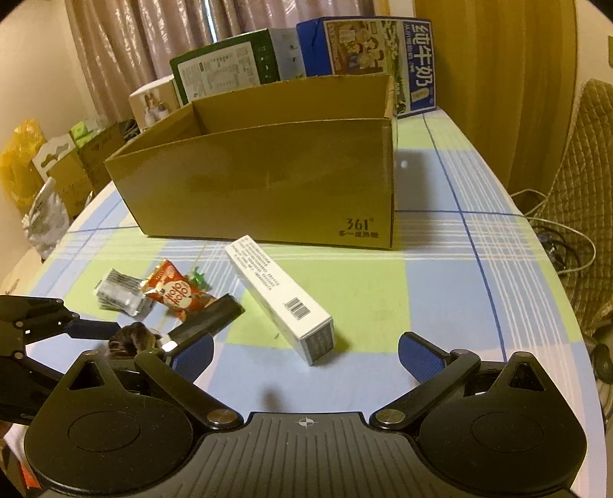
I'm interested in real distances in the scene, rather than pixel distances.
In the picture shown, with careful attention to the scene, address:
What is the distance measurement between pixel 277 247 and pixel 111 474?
0.277 m

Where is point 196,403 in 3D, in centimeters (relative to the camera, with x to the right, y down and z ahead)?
(-2.7, 3.4, 6.2)

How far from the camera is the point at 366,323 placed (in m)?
0.219

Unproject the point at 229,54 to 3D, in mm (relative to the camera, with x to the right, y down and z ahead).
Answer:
(-131, -361, 383)

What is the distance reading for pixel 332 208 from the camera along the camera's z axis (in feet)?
0.825

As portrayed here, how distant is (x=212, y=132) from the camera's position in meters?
0.451

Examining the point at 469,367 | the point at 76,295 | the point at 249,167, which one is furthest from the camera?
the point at 76,295

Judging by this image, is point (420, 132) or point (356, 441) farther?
point (420, 132)

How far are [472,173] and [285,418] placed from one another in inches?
16.19

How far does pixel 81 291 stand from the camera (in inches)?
12.34

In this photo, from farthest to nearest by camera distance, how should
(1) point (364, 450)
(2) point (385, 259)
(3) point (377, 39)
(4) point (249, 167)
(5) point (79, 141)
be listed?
(5) point (79, 141) → (3) point (377, 39) → (2) point (385, 259) → (4) point (249, 167) → (1) point (364, 450)

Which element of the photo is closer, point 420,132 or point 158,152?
point 158,152

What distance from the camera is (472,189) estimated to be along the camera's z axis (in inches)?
12.61

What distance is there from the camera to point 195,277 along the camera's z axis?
27.2cm

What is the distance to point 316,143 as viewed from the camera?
207 millimetres

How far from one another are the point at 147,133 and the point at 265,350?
1.141ft

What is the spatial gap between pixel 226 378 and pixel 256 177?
17.2 centimetres

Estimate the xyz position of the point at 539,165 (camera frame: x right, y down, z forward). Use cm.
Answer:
(71.8, -30.6, 62.2)

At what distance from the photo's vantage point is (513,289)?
0.210 metres

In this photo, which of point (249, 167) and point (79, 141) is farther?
point (79, 141)

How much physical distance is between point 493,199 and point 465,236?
0.311 ft

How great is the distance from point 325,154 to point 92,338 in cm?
26.1

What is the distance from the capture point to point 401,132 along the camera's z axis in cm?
47.1
